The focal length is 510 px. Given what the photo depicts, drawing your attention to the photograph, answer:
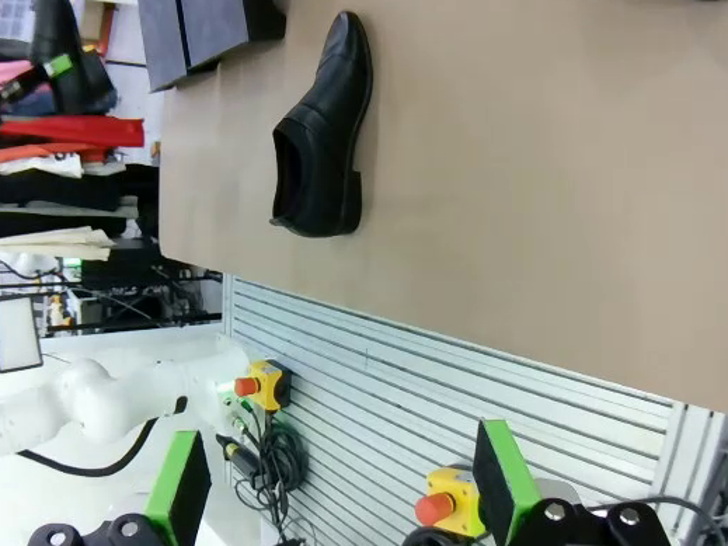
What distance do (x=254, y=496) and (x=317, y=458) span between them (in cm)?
30.3

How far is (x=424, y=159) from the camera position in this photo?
20.31 inches

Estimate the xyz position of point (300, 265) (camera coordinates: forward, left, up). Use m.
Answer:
(0.692, 0.086, 0.010)

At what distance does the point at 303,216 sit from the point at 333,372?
1.332 feet

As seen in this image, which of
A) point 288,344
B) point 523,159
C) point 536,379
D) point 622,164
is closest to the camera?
point 622,164

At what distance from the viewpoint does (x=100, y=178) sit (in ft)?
6.382

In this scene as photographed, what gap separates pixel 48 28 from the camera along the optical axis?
1.896 feet

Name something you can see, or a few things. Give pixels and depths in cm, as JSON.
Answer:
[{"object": "mid-table shoe", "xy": [326, 134], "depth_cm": 53.6}, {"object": "slatted panel", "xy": [445, 393], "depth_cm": 68.3}]

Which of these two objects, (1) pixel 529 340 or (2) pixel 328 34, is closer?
(1) pixel 529 340

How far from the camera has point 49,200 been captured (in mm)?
1789

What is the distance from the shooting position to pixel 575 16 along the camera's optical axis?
1.219 ft

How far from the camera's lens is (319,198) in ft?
1.790

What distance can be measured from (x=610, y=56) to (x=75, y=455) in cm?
141.3

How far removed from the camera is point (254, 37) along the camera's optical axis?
2.186 feet

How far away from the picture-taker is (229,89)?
2.743ft

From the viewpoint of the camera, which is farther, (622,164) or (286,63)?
(286,63)

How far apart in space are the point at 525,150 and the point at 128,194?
2.026 meters

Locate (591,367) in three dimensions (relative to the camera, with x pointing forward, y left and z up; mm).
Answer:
(388, -189, -76)
